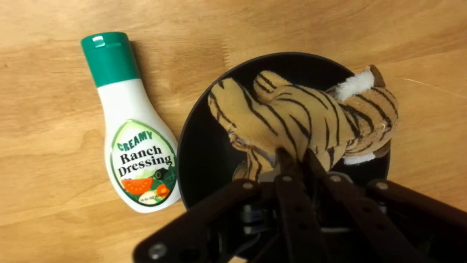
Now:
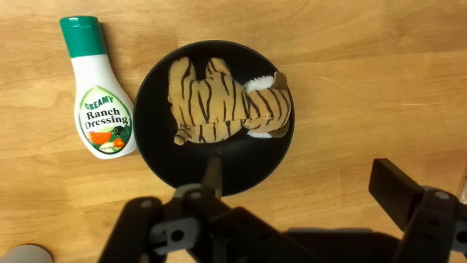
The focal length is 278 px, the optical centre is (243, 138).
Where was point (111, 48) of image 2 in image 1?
[144, 71]
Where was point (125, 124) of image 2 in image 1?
[168, 165]
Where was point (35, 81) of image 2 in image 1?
[56, 122]
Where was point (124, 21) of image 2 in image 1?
[158, 35]
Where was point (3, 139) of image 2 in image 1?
[22, 196]
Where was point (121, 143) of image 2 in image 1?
[165, 190]
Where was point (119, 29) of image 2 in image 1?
[153, 46]
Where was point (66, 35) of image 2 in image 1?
[89, 59]
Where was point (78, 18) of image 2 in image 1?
[103, 36]
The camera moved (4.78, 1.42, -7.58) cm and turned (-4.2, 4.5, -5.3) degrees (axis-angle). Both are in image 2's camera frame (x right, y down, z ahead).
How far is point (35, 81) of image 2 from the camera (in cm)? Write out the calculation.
Match in image 1: (56, 122)
Lens distortion: small
Without the rotation = (56, 122) rotated by (4.2, -4.5, 5.3) degrees = (24, 80)
Disparity in x = 24 - 35 = -11 px
Pixels from centre = 24 - 243 = -219 px
Depth = (focal length · move right - pixels from centre · move ahead) / disparity = (278 · 4.78 - (-219) · (-7.58)) / (-11) = (1328.84 - 1660.02) / (-11) = -331.18 / (-11) = 30.1 cm
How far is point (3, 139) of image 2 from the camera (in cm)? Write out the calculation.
Match in image 1: (22, 196)
Lens distortion: small
Without the rotation = (22, 196) rotated by (4.2, -4.5, 5.3) degrees = (-17, 156)
Disparity in x = -17 - 3 = -20 px
Pixels from centre = -17 - 243 = -260 px
Depth = (focal length · move right - pixels from centre · move ahead) / disparity = (278 · 4.78 - (-260) · (-7.58)) / (-20) = (1328.84 - 1970.8) / (-20) = -641.96 / (-20) = 32.1 cm
